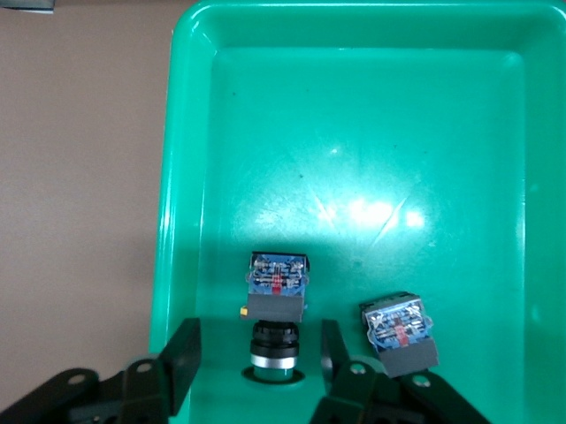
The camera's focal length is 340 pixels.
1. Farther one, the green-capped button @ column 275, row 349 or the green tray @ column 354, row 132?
the green tray
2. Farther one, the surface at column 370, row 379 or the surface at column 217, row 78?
the surface at column 217, row 78
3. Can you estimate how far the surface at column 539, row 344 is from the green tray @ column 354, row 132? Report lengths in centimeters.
17.3cm
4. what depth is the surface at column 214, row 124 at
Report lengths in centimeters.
23.7cm
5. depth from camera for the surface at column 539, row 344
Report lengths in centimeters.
20.5cm
